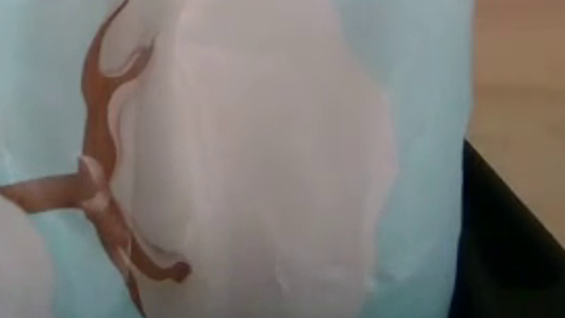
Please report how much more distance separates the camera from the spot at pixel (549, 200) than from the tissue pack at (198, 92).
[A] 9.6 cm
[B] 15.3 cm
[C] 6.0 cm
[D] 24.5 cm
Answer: D
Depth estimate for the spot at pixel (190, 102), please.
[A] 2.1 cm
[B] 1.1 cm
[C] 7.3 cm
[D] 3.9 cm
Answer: C
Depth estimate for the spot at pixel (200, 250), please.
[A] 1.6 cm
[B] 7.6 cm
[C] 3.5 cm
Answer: B
